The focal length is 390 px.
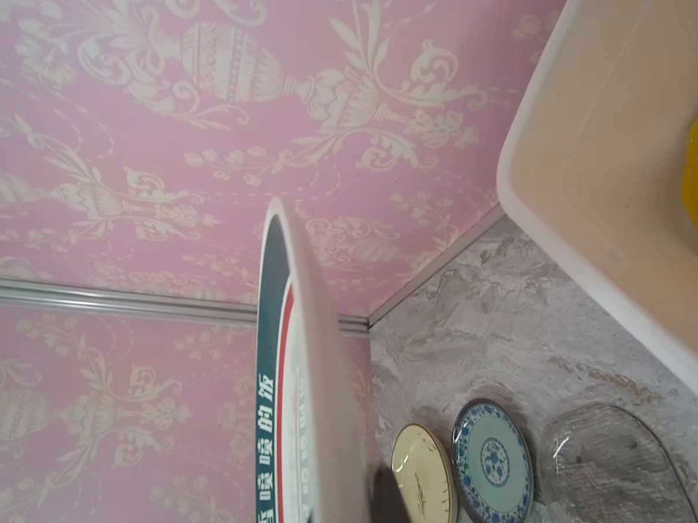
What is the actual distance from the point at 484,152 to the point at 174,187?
16.33 inches

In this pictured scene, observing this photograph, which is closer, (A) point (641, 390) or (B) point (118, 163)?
(A) point (641, 390)

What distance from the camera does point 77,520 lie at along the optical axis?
2.210ft

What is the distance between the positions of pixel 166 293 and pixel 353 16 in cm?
68.7

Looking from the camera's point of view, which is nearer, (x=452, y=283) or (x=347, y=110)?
(x=347, y=110)

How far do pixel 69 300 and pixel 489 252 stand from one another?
31.24 inches

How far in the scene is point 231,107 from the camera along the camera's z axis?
1.412 ft

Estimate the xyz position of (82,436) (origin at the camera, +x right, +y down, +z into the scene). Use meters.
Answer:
(-0.486, 0.301, 0.722)

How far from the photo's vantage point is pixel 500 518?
0.478 meters

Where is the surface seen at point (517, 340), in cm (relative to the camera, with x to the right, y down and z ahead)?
(21.7, 9.5, 50.0)

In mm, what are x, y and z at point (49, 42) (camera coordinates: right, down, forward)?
(-271, -186, 365)

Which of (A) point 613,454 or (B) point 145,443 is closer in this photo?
(A) point 613,454

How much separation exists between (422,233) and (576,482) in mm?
383

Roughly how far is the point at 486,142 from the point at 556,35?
21.9 centimetres

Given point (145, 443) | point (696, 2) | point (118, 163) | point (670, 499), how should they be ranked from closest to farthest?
point (696, 2), point (670, 499), point (118, 163), point (145, 443)

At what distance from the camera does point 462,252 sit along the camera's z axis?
65.1cm

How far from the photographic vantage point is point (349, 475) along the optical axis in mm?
70

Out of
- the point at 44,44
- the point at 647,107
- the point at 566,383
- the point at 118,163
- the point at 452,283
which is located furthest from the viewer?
the point at 452,283

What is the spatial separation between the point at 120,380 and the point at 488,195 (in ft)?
2.468

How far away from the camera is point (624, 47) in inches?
10.60

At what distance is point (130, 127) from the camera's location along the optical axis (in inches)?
17.84

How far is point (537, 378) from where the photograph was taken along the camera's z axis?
1.516 feet

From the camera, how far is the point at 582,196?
0.304 m
